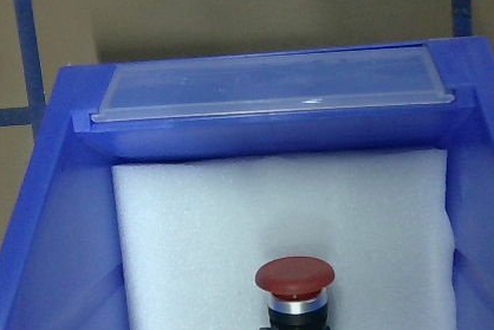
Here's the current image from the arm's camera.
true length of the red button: 4 centimeters.
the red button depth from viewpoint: 26 centimeters.
